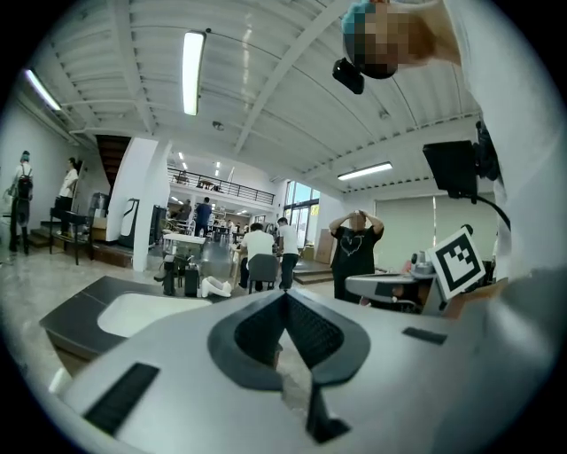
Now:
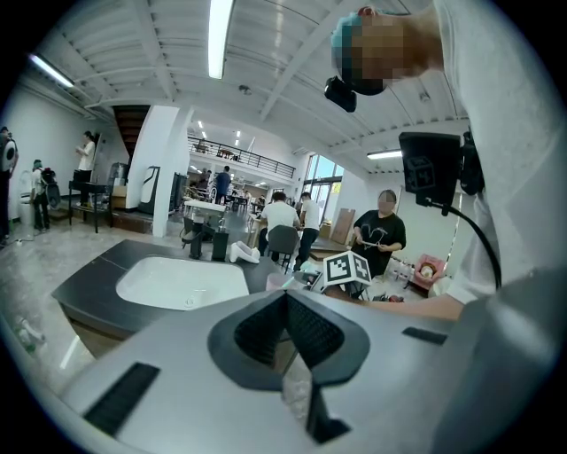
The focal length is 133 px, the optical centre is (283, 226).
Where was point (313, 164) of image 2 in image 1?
[291, 190]
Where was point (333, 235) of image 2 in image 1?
[317, 256]
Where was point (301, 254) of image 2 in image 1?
[284, 280]
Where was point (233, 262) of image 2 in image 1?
[204, 297]
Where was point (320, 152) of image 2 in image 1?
[295, 179]
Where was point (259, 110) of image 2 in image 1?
[233, 143]
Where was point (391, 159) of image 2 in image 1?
[360, 177]
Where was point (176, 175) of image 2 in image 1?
[156, 207]
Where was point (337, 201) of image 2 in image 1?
[317, 223]
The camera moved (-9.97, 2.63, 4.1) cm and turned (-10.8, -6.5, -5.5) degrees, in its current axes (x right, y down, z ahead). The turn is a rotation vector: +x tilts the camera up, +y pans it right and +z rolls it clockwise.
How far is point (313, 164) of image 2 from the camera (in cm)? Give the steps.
In image 1: (291, 190)
Lens distortion: small
Corrected for the turn = (291, 190) rotated by (10.8, 6.5, 5.5) degrees = (313, 162)
Shift in y = 162 − 164 = -2 px, too small to triangulate
Estimated depth ≈ 502.8 cm
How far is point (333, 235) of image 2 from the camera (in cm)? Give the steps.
In image 1: (317, 256)
Lens distortion: small
Corrected for the turn = (317, 256) rotated by (10.8, 6.5, 5.5) degrees = (331, 235)
Shift in x = 331 − 333 = -2 px, too small to triangulate
Estimated depth ≈ 467.7 cm
